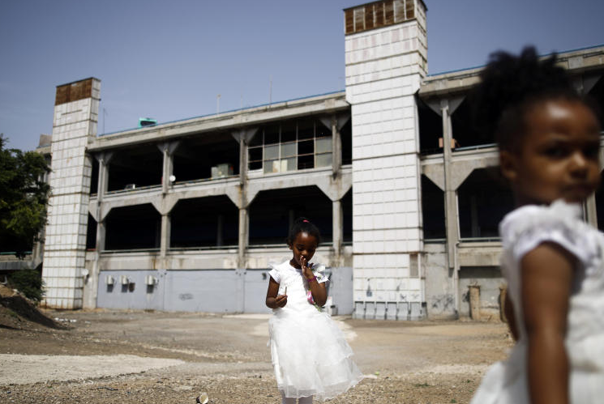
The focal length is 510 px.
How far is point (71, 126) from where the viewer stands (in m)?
33.7

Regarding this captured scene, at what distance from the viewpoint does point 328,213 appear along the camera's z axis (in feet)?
107

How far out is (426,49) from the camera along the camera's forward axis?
23.9 metres

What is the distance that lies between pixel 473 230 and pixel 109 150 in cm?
2259

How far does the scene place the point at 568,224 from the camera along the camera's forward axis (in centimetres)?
112

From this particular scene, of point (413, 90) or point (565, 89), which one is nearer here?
point (565, 89)

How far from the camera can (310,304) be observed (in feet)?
13.3

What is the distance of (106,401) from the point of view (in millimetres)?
5400

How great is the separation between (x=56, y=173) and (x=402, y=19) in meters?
24.2

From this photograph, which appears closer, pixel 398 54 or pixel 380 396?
pixel 380 396

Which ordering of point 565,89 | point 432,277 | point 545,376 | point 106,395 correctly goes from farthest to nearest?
1. point 432,277
2. point 106,395
3. point 565,89
4. point 545,376

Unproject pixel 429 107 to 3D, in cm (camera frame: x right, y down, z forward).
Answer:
(593, -442, 2344)

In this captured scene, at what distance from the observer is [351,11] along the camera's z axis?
24.6 m

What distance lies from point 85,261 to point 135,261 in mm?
4052

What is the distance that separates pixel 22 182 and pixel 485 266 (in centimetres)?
1780

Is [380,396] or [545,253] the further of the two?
[380,396]

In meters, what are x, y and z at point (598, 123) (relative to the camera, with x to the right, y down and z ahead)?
(0.78, -0.21, 1.31)

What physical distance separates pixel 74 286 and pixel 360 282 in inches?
723

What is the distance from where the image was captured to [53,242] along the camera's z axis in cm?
3278

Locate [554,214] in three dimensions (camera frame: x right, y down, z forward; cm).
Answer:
(58, 3, 114)

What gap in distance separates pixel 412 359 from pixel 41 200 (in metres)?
14.7

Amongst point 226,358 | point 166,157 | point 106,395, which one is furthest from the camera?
point 166,157

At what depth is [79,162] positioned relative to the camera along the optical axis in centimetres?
3298
